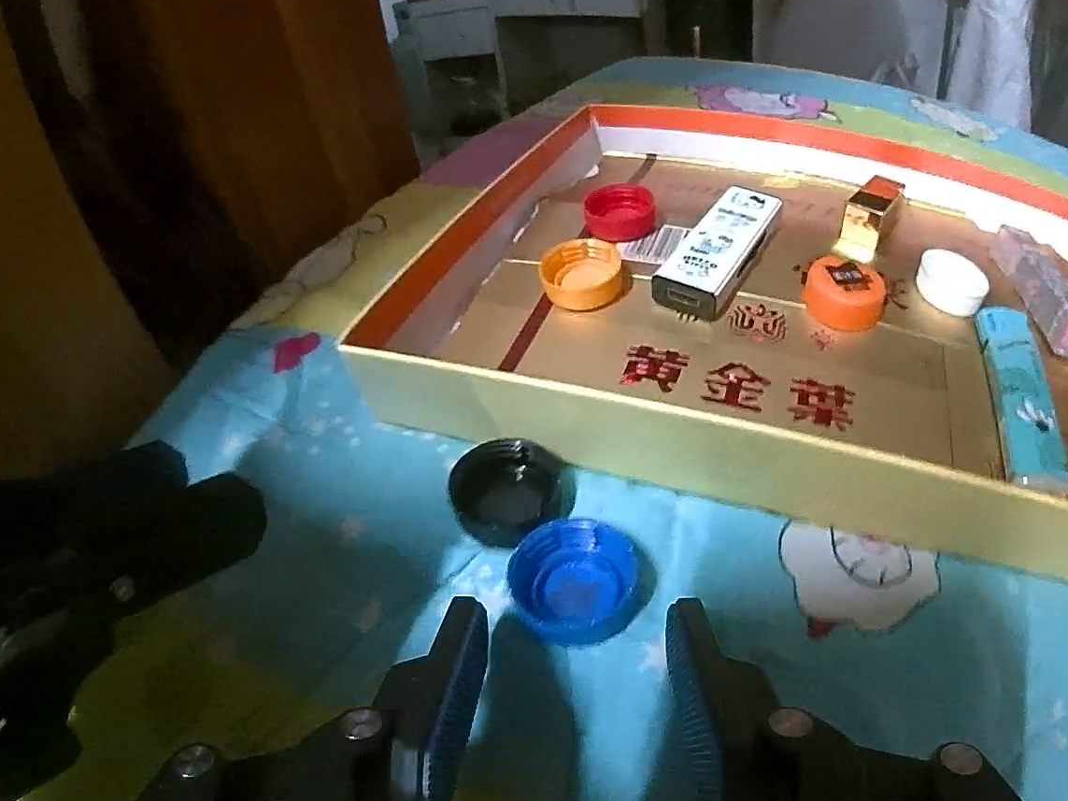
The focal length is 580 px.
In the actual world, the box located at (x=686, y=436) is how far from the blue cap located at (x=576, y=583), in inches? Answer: 1.8 in.
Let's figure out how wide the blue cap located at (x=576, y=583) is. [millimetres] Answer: 33 mm.
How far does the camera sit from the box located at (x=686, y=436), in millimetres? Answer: 135 mm.
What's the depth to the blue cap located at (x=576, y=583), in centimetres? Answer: 14.1 cm.
